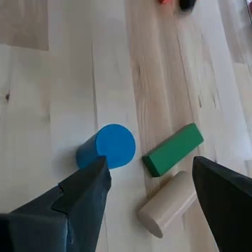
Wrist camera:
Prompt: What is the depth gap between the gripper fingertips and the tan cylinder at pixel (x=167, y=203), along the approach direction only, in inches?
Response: Something like 2.7in.

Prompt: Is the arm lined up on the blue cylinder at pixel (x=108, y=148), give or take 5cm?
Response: yes

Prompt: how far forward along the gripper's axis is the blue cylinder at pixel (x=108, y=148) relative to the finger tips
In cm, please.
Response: Roughly 4.0cm.

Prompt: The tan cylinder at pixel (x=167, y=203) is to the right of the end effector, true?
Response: yes

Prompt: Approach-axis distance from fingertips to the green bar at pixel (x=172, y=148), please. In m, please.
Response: 0.115m ahead.

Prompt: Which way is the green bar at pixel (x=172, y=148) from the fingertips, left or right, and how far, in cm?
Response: About 2.8cm right, I think.

